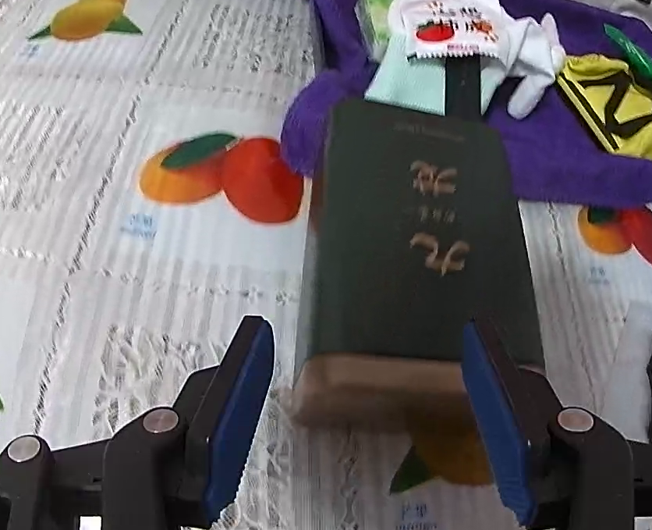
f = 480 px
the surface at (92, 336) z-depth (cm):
18.1
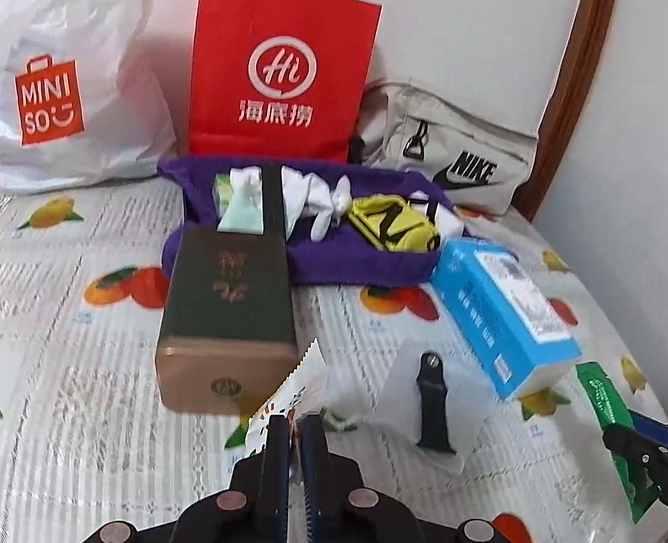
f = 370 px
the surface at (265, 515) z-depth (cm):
6.4
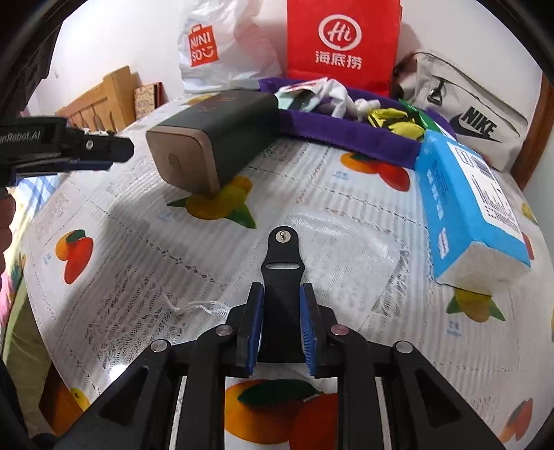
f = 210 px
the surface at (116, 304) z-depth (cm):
11.5
